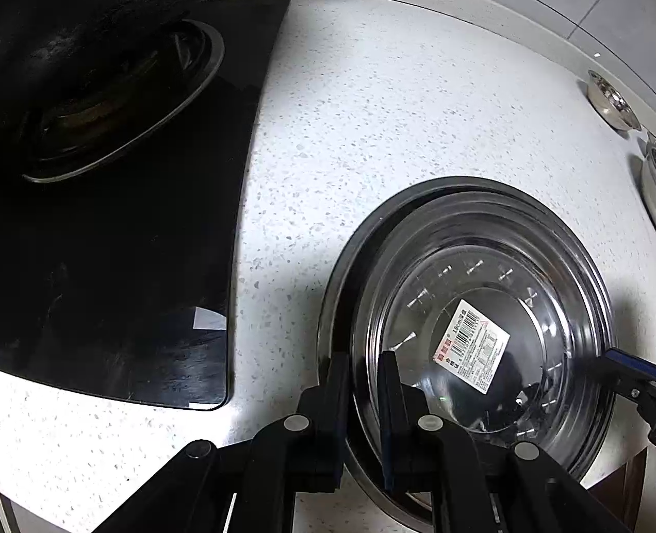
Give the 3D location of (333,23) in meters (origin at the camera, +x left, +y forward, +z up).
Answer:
(0.002, 0.260, 0.254)

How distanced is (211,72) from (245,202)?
0.128m

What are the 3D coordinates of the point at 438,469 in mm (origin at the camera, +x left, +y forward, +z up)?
(-25, 60, -48)

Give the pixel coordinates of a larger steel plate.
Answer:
[353, 244]

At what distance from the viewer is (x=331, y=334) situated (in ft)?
0.391

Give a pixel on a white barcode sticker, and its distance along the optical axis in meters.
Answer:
(472,347), 0.139 meters

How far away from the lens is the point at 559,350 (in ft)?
0.450

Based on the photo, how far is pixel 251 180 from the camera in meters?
0.176

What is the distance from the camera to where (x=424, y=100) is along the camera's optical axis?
226 mm

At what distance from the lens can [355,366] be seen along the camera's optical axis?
0.364 ft

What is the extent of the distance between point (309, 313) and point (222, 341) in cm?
4.4

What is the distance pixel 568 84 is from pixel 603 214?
274 mm

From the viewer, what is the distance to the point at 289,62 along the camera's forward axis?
0.223 m

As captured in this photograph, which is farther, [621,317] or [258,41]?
[258,41]

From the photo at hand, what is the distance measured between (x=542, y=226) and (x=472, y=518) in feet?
0.503

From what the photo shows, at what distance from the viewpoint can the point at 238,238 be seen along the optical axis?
0.162m

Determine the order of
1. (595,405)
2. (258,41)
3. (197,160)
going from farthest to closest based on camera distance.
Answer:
(258,41) > (197,160) > (595,405)

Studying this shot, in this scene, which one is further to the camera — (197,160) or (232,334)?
(197,160)

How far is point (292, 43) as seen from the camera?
0.237 meters

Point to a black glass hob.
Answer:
(100,244)
